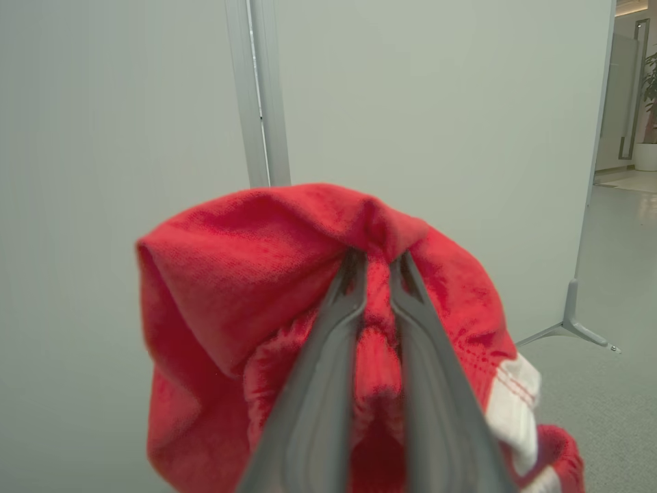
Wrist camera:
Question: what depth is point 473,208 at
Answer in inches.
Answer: approximately 32.5 inches

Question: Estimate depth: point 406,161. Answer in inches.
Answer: approximately 28.3 inches

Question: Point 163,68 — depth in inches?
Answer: approximately 20.3 inches

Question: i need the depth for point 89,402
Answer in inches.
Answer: approximately 23.5 inches

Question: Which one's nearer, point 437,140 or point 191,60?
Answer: point 191,60

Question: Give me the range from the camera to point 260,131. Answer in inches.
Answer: approximately 23.2 inches

